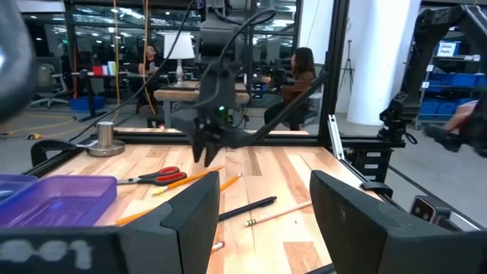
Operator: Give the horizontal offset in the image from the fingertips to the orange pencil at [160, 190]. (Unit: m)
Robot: For the orange pencil at [160, 190]: 0.185 meters left.
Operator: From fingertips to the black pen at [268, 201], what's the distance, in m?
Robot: 0.377 meters, roughly.
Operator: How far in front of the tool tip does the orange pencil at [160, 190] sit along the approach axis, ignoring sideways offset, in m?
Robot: About 0.340 meters, forward only.
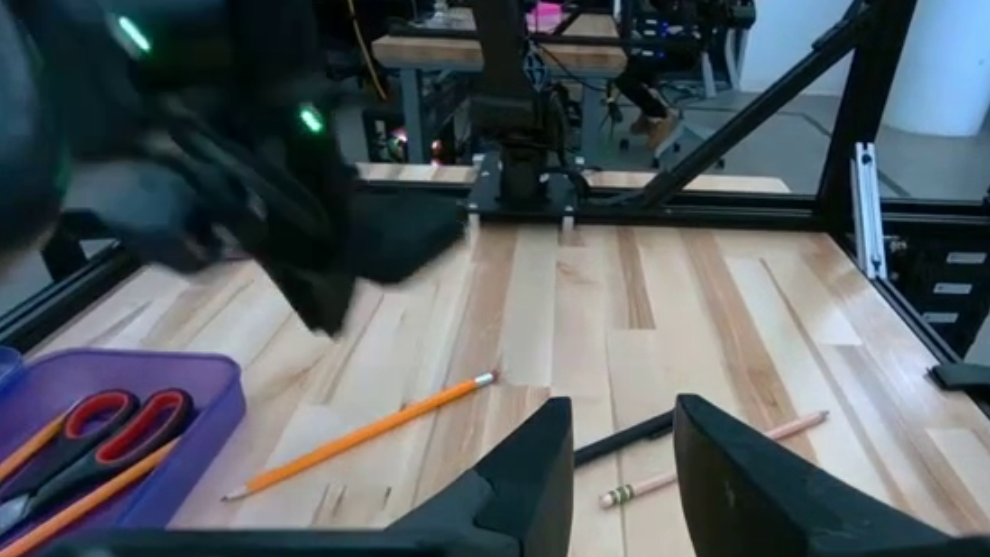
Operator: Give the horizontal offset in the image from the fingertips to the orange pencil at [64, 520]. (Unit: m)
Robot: For the orange pencil at [64, 520]: 0.284 meters left.
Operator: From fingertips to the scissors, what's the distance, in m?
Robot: 0.387 meters, roughly.
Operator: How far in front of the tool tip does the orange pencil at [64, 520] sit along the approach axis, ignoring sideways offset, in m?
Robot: About 0.156 meters, forward only.
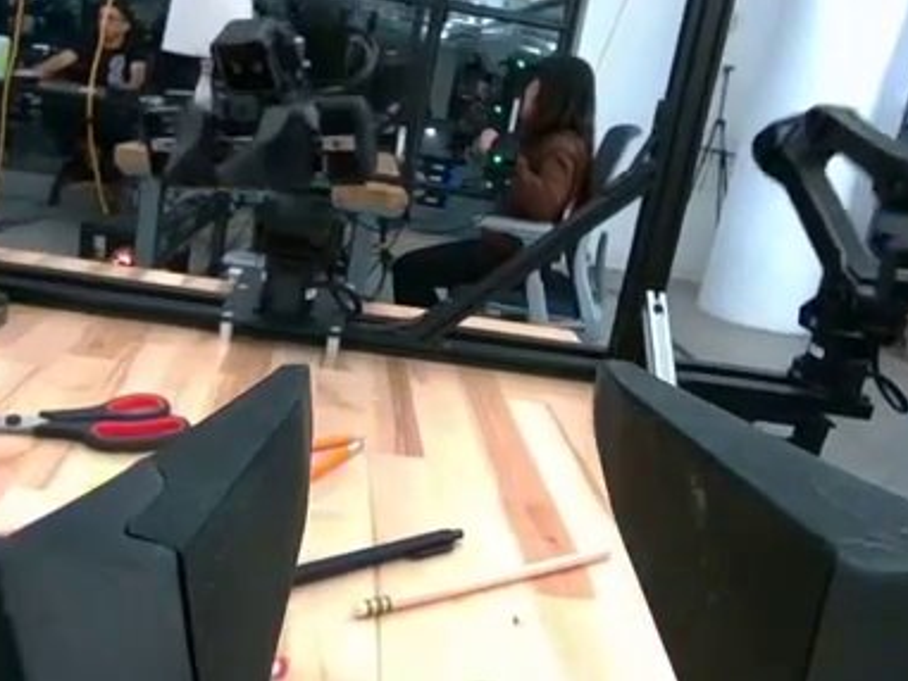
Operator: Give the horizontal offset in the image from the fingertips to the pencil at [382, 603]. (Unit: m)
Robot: For the pencil at [382, 603]: 0.016 meters left.
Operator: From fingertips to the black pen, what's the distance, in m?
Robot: 0.390 meters, roughly.
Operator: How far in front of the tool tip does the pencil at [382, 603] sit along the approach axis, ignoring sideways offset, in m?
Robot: About 0.229 meters, forward only.
